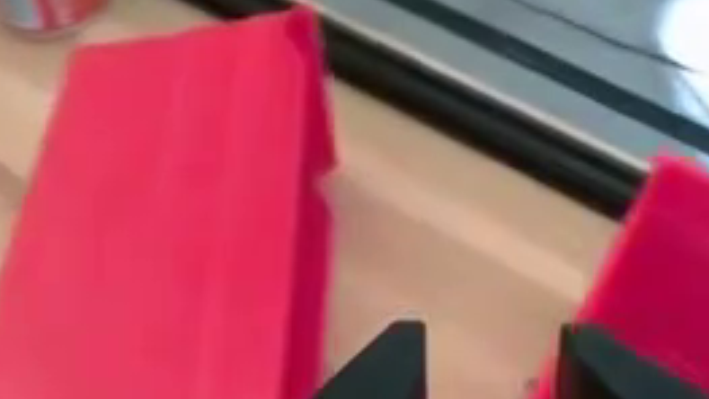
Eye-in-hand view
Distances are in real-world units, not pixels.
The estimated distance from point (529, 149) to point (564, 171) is two centimetres.
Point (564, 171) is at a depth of forty-two centimetres.
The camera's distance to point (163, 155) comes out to thirty-two centimetres.
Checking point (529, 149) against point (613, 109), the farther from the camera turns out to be point (613, 109).
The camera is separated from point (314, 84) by thirty-seven centimetres.
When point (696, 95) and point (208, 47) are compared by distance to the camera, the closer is point (208, 47).
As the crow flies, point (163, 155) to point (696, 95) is one hundred seventy-four centimetres.
